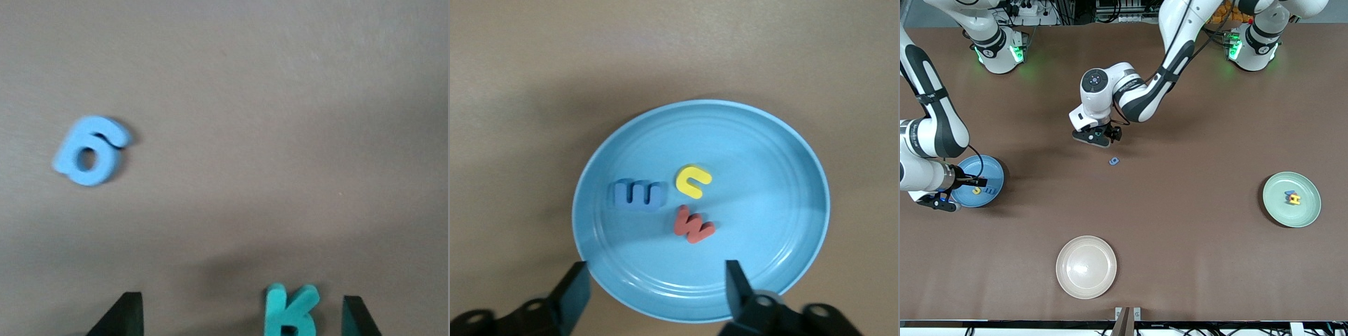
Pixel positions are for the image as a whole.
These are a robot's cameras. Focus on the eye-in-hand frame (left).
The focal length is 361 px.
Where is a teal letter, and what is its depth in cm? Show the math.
Location: (290, 319)
Opposite edges: (265, 317), (314, 320)
Span in pixels = √((314 − 265)² + (320 − 317)²) = 49 px
Real span ≈ 2.4 cm
Distance = focal length × real span ÷ span in pixels = 361 × 2.4 ÷ 49 = 17.7 cm
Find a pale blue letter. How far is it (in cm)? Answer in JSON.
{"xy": [90, 150], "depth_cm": 16.7}
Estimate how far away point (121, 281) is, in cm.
17.6
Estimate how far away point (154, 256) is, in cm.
17.5
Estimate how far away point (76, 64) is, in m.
0.162
